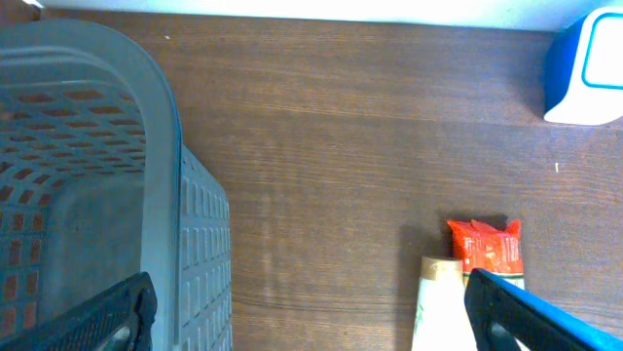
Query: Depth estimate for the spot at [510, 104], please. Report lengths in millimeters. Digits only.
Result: 451
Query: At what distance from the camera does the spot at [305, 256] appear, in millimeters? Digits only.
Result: 422
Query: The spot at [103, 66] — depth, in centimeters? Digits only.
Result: 17.6
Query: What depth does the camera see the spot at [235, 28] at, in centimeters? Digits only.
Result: 48.0
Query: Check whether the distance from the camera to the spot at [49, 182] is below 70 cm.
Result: yes
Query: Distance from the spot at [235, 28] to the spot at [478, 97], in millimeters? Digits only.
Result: 376
